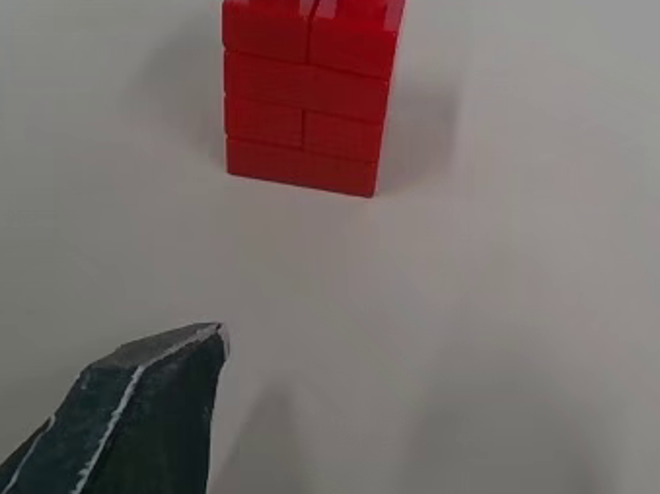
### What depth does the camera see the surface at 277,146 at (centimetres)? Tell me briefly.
Maybe 15.6 centimetres.

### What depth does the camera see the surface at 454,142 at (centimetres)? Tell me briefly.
Maybe 16.9 centimetres.

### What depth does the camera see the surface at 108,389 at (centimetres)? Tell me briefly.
Maybe 7.5 centimetres.

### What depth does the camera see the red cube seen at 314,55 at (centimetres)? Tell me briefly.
Maybe 14.1 centimetres.

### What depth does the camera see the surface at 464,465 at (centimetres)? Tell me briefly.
Maybe 11.4 centimetres.

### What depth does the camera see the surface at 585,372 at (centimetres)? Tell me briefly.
Maybe 12.6 centimetres.

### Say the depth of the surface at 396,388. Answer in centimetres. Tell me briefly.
Maybe 12.3 centimetres.

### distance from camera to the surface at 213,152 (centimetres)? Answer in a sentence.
I'd say 16.2 centimetres.

